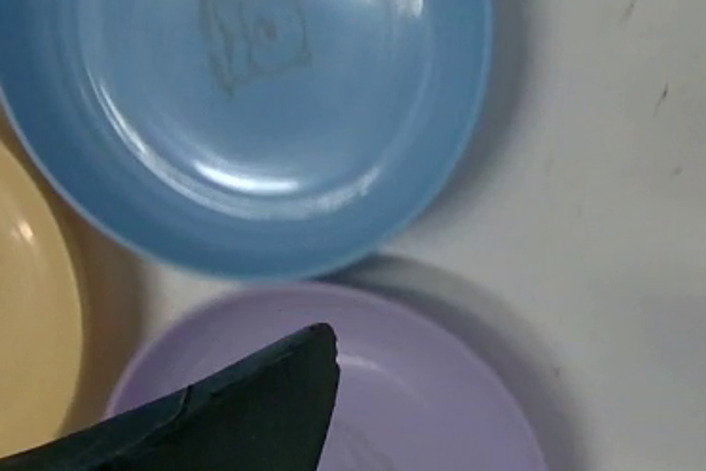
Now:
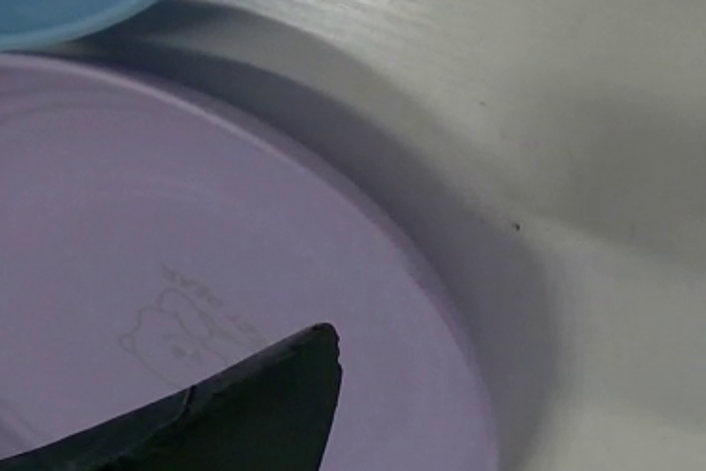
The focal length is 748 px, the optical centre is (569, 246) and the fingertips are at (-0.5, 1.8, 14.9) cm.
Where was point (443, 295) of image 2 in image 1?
[517, 415]
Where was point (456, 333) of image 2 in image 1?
[526, 438]
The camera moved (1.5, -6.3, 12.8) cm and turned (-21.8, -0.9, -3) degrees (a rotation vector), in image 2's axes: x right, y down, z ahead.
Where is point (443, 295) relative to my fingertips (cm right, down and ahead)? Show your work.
In image 1: (517, 415)
Lens distortion: small
Corrected for the turn = (517, 415) rotated by (21.8, 0.9, 3) degrees = (528, 124)
Shift in y = 124 - 295 = -171 px
Pixels from centre = 124 - 246 = -122 px
Depth = (focal length × move down - pixels from centre × move ahead) / shift = (748 × (-6.3) - (-122) × 12.8) / (-171) = (-4712.4 - (-1561.6)) / (-171) = -3150.8 / (-171) = 18.4 cm
Right of the camera = (x - centre x) × depth / focal length = (443 - 569) × 18.4 / 748 = -3.1 cm
Down from the camera = (y - centre y) × depth / focal length = (295 - 246) × 18.4 / 748 = 1.2 cm
From the fingertips = (right, down, depth) - fingertips = (-3.1, 1.2, 18.4) - (-0.5, 1.8, 14.9) = (-2.6, -0.6, 3.5) cm
Is that point where the fingertips would close? no
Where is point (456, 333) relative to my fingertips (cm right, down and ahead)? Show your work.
In image 1: (526, 438)
Lens distortion: small
Corrected for the turn = (526, 438) rotated by (21.8, 0.9, 3) degrees = (536, 147)
Shift in y = 147 - 333 = -186 px
Pixels from centre = 147 - 246 = -99 px
Depth = (focal length × move down - pixels from centre × move ahead) / shift = (748 × (-6.3) - (-99) × 12.8) / (-186) = (-4712.4 - (-1267.2)) / (-186) = -3445.2 / (-186) = 18.5 cm
Right of the camera = (x - centre x) × depth / focal length = (456 - 569) × 18.5 / 748 = -2.8 cm
Down from the camera = (y - centre y) × depth / focal length = (333 - 246) × 18.5 / 748 = 2.2 cm
From the fingertips = (right, down, depth) - fingertips = (-2.8, 2.2, 18.5) - (-0.5, 1.8, 14.9) = (-2.3, 0.4, 3.6) cm
Is that point where the fingertips would close? no
